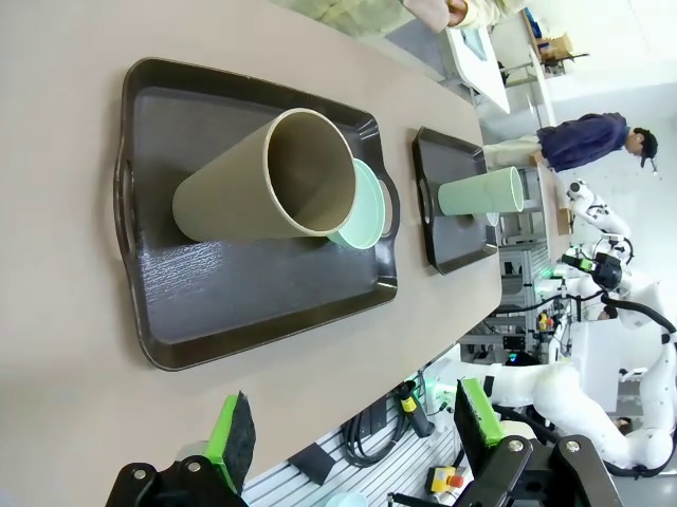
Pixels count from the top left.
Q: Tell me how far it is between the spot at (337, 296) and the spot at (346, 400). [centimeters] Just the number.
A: 15.0
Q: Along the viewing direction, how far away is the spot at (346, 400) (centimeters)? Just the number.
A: 51.4
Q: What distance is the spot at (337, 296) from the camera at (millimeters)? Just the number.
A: 507
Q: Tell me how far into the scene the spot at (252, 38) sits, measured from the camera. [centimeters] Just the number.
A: 41.8
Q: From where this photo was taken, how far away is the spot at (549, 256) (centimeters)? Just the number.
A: 200.4
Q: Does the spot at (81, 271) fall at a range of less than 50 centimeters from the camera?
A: Yes
